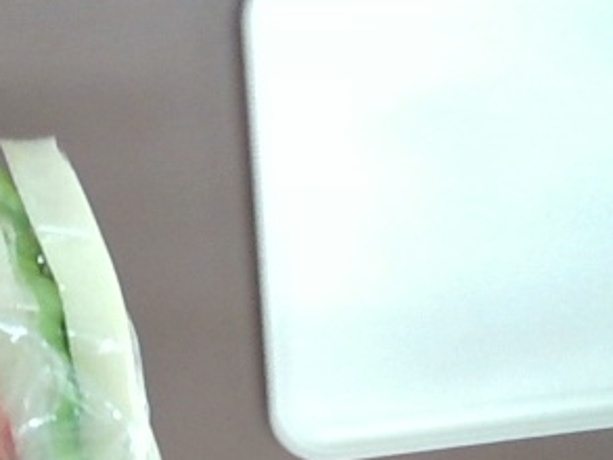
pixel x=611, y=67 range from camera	16.8 inches
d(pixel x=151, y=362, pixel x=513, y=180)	8.1 inches
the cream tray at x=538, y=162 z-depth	17.0 inches
